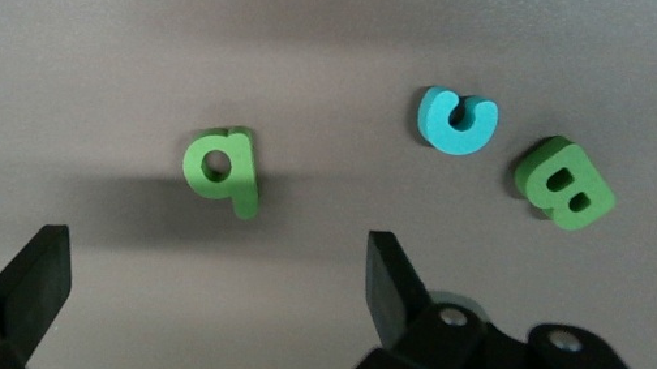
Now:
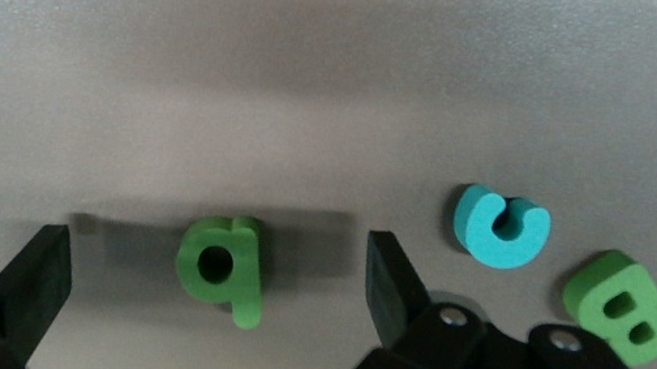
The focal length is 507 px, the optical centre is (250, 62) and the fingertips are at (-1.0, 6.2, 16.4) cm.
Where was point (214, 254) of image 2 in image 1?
[214, 156]
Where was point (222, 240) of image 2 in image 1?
[221, 145]
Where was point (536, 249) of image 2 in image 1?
[488, 136]
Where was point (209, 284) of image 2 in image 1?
[211, 183]
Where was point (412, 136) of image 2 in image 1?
[383, 58]
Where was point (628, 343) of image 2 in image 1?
[569, 211]
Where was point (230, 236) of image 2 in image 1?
[227, 141]
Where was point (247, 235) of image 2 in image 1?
[241, 140]
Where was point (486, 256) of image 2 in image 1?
[447, 146]
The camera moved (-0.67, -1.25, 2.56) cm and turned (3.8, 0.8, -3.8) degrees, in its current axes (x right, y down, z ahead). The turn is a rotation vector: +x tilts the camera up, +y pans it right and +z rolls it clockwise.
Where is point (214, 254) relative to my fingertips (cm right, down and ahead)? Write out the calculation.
Match in image 1: (214, 156)
Lens distortion: small
With the camera's turn undone = (214, 156) rotated by (-3.8, -0.8, 3.8) degrees = (199, 188)
Shift in y = 188 - 254 = -66 px
Pixels from centre = 188 - 62 = 126 px
Depth = (focal length * move down - pixels from centre * move ahead) / shift = (507 * (-1.25) - 126 * 2.56) / (-66) = (-633.75 - 322.56) / (-66) = -956.31 / (-66) = 14.5 cm
Right of the camera = (x - centre x) * depth / focal length = (214 - 250) * 14.5 / 507 = -1.0 cm
Down from the camera = (y - centre y) * depth / focal length = (254 - 62) * 14.5 / 507 = 5.5 cm
From the fingertips = (right, down, depth) - fingertips = (-1.0, 5.5, 14.5) - (-1.0, 6.2, 16.4) = (0.0, -0.7, -1.9) cm
If I closed now, would that point be between the fingertips? yes
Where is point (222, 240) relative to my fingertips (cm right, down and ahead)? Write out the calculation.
Match in image 1: (221, 145)
Lens distortion: small
With the camera's turn undone = (221, 145) rotated by (-3.8, -0.8, 3.8) degrees = (207, 178)
Shift in y = 178 - 240 = -62 px
Pixels from centre = 178 - 62 = 116 px
Depth = (focal length * move down - pixels from centre * move ahead) / shift = (507 * (-1.25) - 116 * 2.56) / (-62) = (-633.75 - 296.96) / (-62) = -930.71 / (-62) = 15.0 cm
Right of the camera = (x - centre x) * depth / focal length = (222 - 250) * 15.0 / 507 = -0.8 cm
Down from the camera = (y - centre y) * depth / focal length = (240 - 62) * 15.0 / 507 = 5.3 cm
From the fingertips = (right, down, depth) - fingertips = (-0.8, 5.3, 15.0) - (-1.0, 6.2, 16.4) = (0.2, -0.9, -1.4) cm
If I closed now, would that point be between the fingertips? maybe
